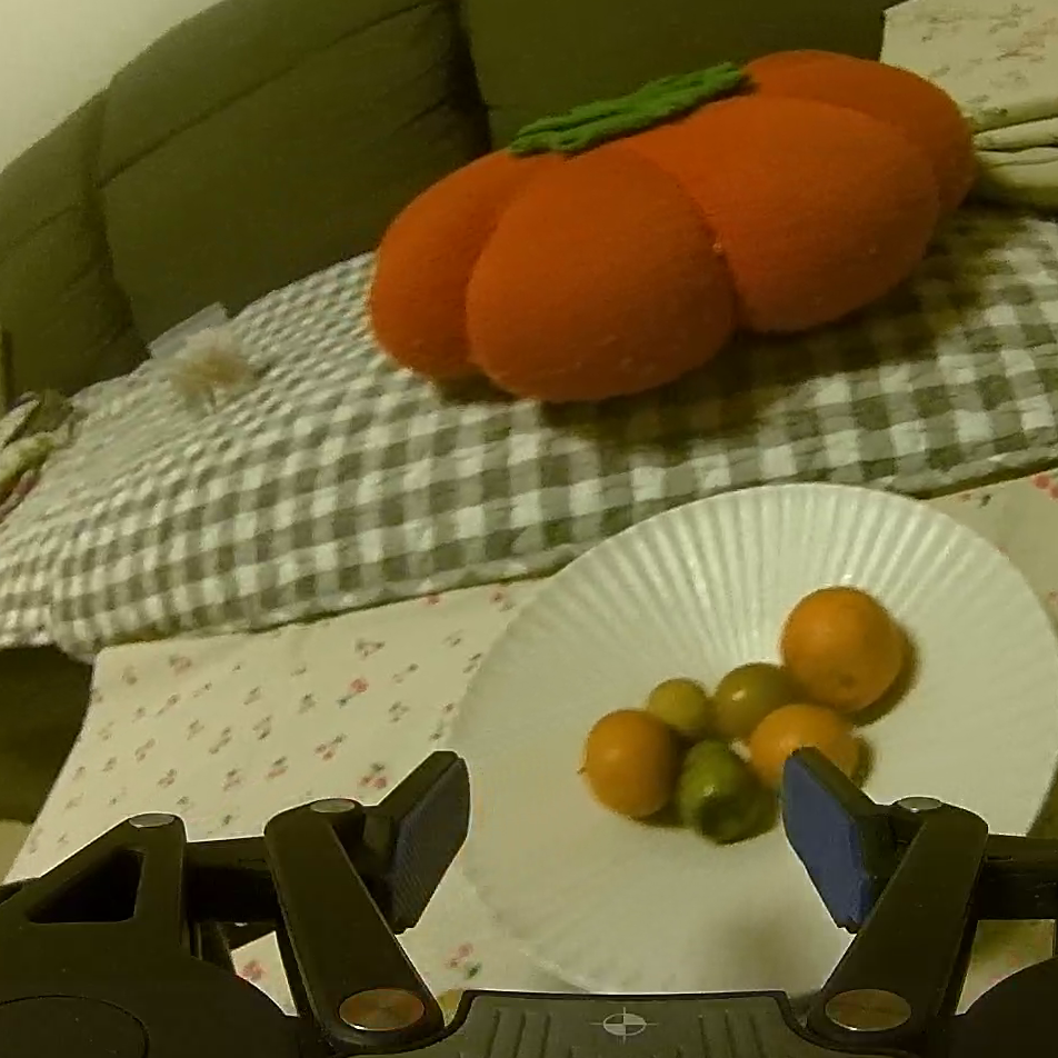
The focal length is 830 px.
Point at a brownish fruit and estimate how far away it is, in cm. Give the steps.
Pixel: (845, 650)
Edge pixels: (801, 600), (883, 697)
Span in pixels = sqrt((883 - 801)^2 + (697 - 600)^2) = 127 px
True span ≈ 4.2 cm
Distance = focal length * true span / span in pixels = 830 * 4.2 / 127 = 27.4 cm
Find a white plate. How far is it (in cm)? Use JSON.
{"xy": [622, 906], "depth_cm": 24.4}
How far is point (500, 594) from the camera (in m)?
0.41
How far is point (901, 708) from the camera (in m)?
0.27
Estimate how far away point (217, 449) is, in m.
0.52
